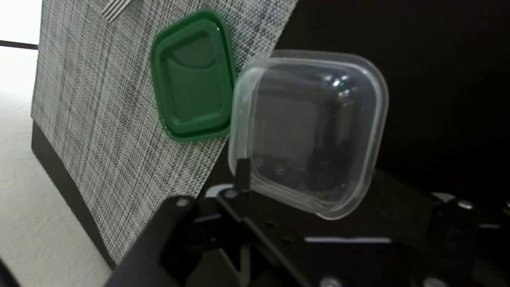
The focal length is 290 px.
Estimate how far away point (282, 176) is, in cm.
16.5
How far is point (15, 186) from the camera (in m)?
0.416
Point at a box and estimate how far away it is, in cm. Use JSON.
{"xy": [295, 123], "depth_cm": 15.7}
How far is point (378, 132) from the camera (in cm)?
14.1
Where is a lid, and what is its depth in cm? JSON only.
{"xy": [195, 79], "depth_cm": 22.5}
